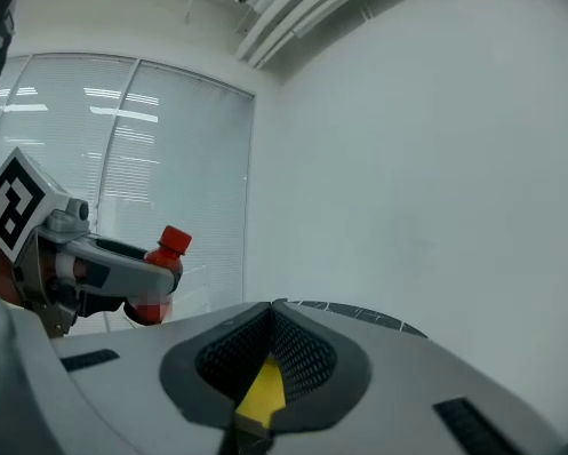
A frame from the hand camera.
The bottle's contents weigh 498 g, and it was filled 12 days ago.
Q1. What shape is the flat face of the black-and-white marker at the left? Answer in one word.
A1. Square

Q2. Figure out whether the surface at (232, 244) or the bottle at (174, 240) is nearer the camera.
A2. bottle at (174, 240)

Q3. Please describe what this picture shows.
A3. A gripper at the left holds a red bottle with a red cap, while dark textured gripper fingers in the foreground are near a yellow object, in a room with white walls and tall windows with blinds.

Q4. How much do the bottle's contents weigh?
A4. The bottle's contents weigh 498 g.

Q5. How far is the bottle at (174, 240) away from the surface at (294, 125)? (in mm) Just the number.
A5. 1465

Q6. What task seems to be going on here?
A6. Handling objects with two grippers

